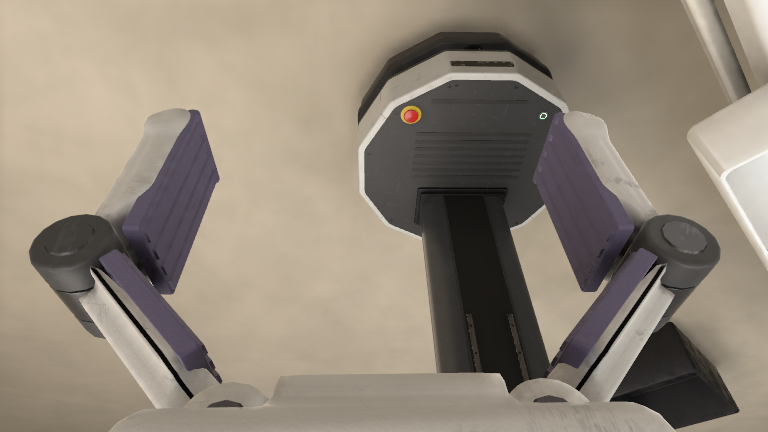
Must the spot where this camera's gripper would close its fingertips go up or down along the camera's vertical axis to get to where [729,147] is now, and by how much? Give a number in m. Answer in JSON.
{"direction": "up", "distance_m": 0.024}

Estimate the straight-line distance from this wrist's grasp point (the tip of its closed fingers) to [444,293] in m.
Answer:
0.887

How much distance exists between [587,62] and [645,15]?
0.539 ft

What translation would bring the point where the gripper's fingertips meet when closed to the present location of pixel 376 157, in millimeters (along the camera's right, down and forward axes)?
(-17, -123, 1002)

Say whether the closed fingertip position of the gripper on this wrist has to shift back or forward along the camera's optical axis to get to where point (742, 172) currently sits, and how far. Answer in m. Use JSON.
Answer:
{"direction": "forward", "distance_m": 0.225}

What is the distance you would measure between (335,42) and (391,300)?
1187 mm

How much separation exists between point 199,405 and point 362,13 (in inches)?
46.91

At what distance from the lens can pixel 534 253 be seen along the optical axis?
182.1 centimetres

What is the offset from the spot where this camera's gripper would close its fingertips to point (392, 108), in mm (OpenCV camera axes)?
(21, -222, 905)

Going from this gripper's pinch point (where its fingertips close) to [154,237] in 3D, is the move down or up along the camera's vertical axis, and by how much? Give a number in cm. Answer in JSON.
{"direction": "down", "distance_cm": 2.6}

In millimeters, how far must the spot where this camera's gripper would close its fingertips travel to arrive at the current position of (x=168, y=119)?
56

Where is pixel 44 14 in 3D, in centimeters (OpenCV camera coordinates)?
(-82.4, -48.9, 111.9)

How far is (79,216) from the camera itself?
0.094 m

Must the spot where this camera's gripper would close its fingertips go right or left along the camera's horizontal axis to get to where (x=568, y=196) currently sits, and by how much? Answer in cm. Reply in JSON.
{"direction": "right", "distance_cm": 4.9}

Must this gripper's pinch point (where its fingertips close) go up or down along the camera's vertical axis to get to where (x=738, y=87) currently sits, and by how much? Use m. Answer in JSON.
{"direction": "up", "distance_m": 0.084}

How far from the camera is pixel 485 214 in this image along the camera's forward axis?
116.0 cm

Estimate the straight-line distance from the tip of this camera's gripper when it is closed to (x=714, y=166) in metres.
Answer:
0.279

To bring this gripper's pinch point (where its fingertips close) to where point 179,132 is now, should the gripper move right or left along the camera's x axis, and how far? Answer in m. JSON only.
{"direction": "left", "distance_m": 0.050}

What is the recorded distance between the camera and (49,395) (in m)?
2.632

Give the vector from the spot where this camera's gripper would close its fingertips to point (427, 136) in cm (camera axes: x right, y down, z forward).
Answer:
(10.5, -16.8, 96.1)
